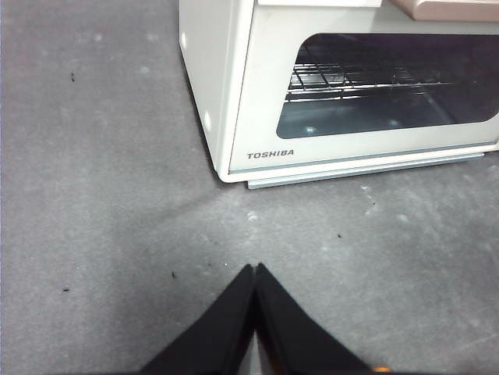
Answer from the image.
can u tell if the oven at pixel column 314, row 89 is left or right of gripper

That's right.

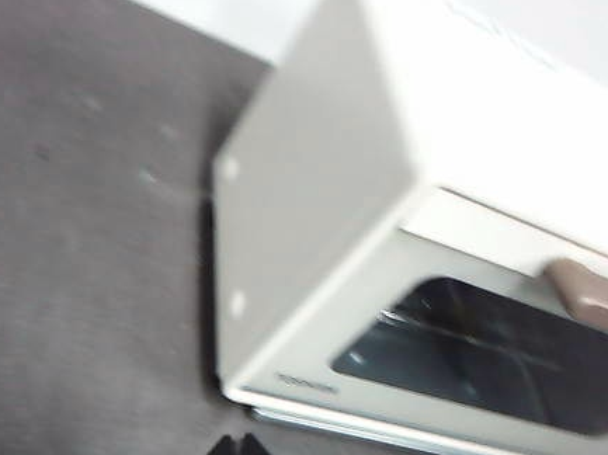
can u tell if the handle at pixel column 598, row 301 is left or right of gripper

That's right.

